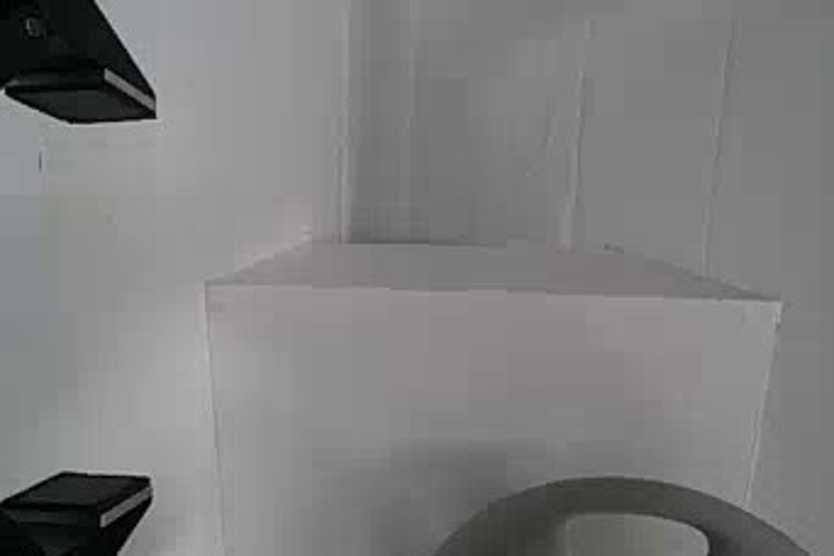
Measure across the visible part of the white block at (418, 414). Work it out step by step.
True size ~ 39.7 cm
Endpoints: (218, 414), (759, 414)
Size in the image = 759 - 218 = 541 px
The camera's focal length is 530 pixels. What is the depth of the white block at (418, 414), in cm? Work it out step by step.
Distance from the camera = focal length * true size / size in the image = 530 * 39.7 / 541 = 38.9 cm
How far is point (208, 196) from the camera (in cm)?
38.6
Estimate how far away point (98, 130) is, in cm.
25.9
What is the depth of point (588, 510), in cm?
31.3
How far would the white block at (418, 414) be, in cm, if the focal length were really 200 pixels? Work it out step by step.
Distance from the camera = focal length * true size / size in the image = 200 * 39.7 / 541 = 14.7 cm
